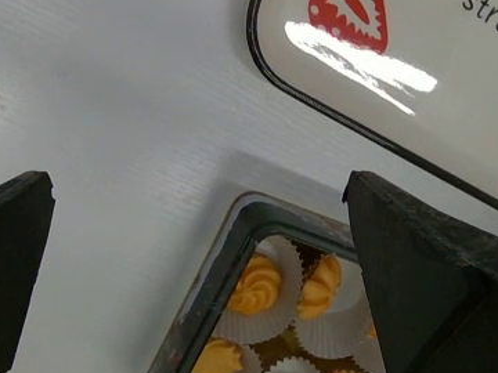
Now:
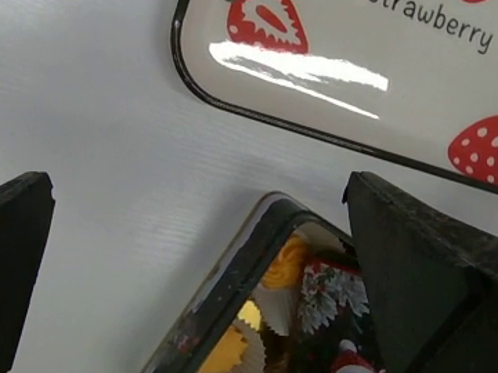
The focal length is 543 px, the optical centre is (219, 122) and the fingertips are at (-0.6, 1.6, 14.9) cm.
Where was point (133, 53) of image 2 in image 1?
[205, 12]
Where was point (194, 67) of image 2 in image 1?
[265, 42]
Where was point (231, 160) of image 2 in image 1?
[278, 146]
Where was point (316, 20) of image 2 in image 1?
[401, 17]
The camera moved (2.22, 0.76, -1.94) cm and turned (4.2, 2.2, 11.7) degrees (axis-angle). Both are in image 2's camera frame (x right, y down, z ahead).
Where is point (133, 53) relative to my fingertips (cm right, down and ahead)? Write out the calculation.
Same point in image 1: (205, 12)
Lens distortion: small
Corrected for the turn = (205, 12) rotated by (-4.2, -2.2, -11.7) degrees = (167, 60)
Shift in x = 167 - 133 = 34 px
Pixels from centre = 167 - 219 = -52 px
Depth = (focal length * move right - pixels from centre * move ahead) / shift = (543 * 2.22 - (-52) * (-1.94)) / 34 = (1205.46 - 100.88) / 34 = 1104.58 / 34 = 32.5 cm
Right of the camera = (x - centre x) * depth / focal length = (133 - 219) * 32.5 / 543 = -5.1 cm
Down from the camera = (y - centre y) * depth / focal length = (53 - 122) * 32.5 / 543 = -4.1 cm
From the fingertips = (right, down, depth) - fingertips = (-5.1, -4.1, 32.5) - (-0.6, 1.6, 14.9) = (-4.5, -5.7, 17.6) cm
Would closing now pinch that exact spot? no
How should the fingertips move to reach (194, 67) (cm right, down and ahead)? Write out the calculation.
Same point in image 1: (265, 42)
Lens distortion: small
Corrected for the turn = (265, 42) rotated by (-4.2, -2.2, -11.7) degrees = (231, 77)
Shift in x = 231 - 194 = 37 px
Pixels from centre = 231 - 219 = 12 px
Depth = (focal length * move right - pixels from centre * move ahead) / shift = (543 * 2.22 - 12 * (-1.94)) / 37 = (1205.46 - (-23.28)) / 37 = 1228.74 / 37 = 33.2 cm
Right of the camera = (x - centre x) * depth / focal length = (194 - 219) * 33.2 / 543 = -1.5 cm
Down from the camera = (y - centre y) * depth / focal length = (67 - 122) * 33.2 / 543 = -3.4 cm
From the fingertips = (right, down, depth) - fingertips = (-1.5, -3.4, 33.2) - (-0.6, 1.6, 14.9) = (-0.9, -5.0, 18.3) cm
Would closing now pinch that exact spot? no
